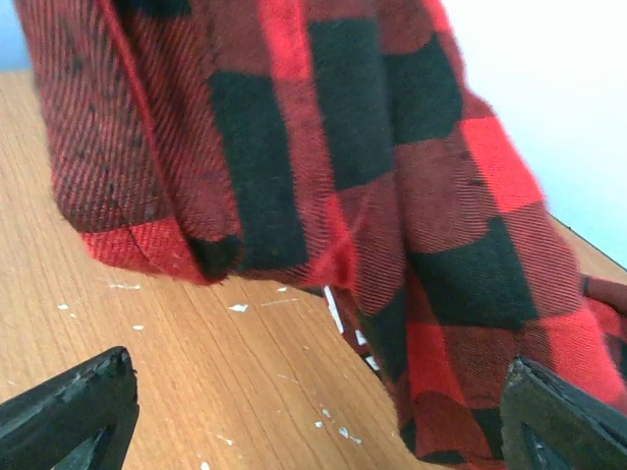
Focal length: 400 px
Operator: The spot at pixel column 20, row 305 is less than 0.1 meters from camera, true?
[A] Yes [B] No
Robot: B
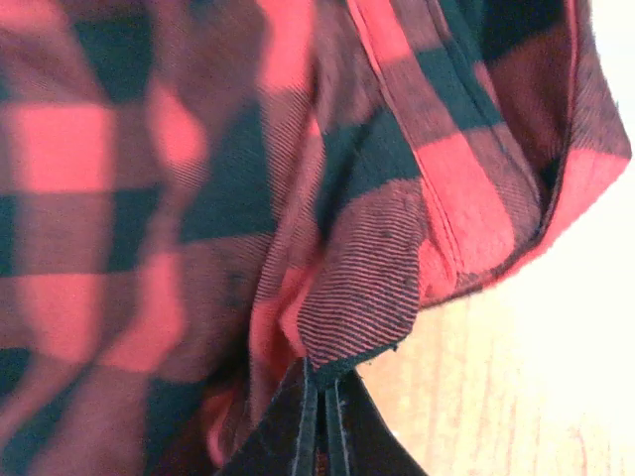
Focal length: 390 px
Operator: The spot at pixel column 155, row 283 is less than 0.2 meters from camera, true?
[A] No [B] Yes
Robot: B
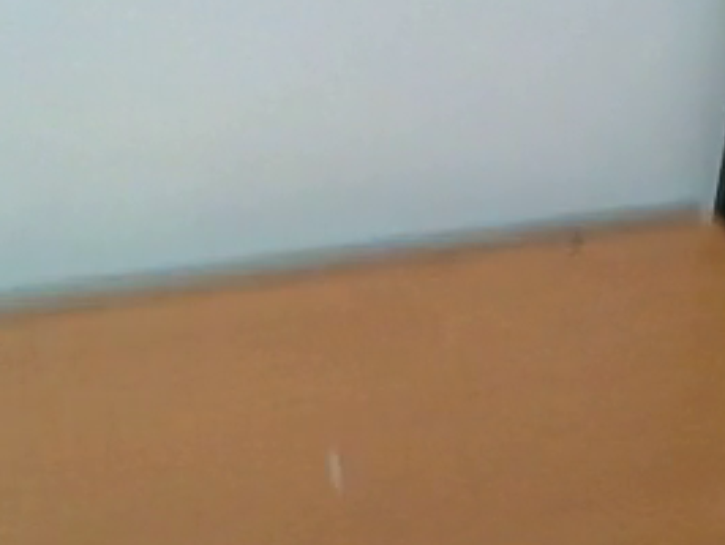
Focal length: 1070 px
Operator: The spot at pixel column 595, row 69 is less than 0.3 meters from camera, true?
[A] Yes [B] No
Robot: B
